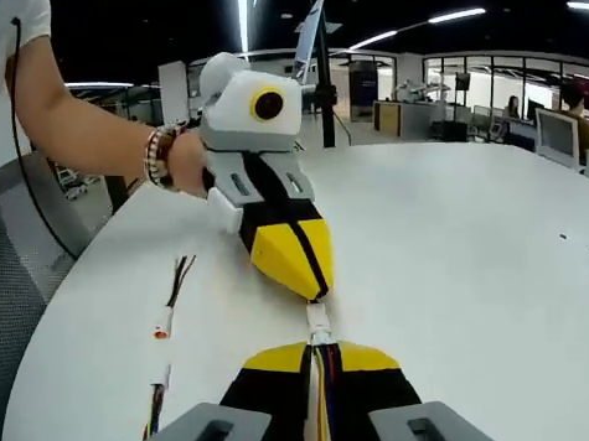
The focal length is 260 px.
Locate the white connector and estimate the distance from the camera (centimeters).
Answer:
[318,323], 13.7 centimeters

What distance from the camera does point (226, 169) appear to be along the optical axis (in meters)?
0.18

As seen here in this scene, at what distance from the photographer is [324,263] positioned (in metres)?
0.15

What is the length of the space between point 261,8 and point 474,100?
4.65 m

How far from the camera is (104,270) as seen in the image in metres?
0.23

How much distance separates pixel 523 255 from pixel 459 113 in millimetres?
5406

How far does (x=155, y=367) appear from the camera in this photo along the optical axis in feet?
0.43

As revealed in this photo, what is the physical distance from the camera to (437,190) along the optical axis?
13.42 inches

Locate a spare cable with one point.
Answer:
(164,323)

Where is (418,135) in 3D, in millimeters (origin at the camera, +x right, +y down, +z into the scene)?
(2384, -1689, 4523)

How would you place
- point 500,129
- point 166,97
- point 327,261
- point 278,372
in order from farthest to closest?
1. point 166,97
2. point 500,129
3. point 327,261
4. point 278,372

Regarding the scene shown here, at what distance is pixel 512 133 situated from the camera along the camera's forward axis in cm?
300.8

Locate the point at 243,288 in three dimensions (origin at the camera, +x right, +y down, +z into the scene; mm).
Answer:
(-40, 52, 196)

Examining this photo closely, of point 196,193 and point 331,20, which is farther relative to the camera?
point 331,20

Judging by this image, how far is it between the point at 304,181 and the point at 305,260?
0.08 meters

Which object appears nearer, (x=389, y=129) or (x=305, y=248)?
(x=305, y=248)

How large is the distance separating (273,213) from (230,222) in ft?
0.09

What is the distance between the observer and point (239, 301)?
0.18m

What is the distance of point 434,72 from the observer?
4.91m
